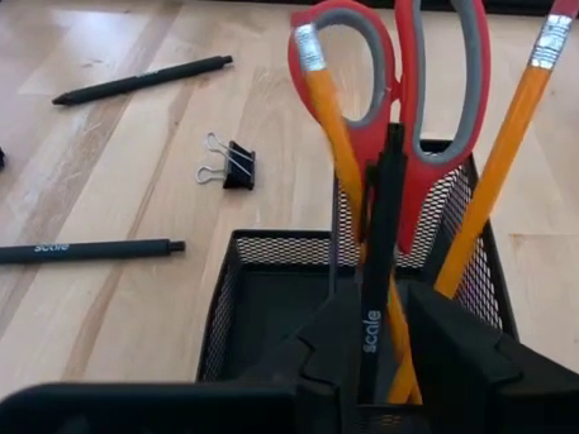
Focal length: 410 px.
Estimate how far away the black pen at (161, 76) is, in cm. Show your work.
Real span ≈ 14.7 cm
Edge pixels: (54, 102), (232, 59)
Apparent span = √((232 − 54)² + (102 − 59)²) = 183 px
Depth = focal length × real span ÷ apparent span = 410 × 14.7 ÷ 183 = 32.9 cm
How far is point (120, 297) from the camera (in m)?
0.224
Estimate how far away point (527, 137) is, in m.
0.323
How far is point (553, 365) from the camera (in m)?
0.062
